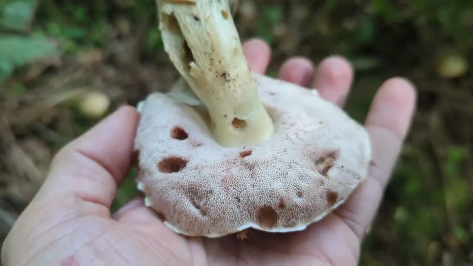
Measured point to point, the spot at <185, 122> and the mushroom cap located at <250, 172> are 3.4 cm apart.
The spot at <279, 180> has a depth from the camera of 20.5 cm.
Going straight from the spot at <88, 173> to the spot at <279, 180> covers 7.1 cm.
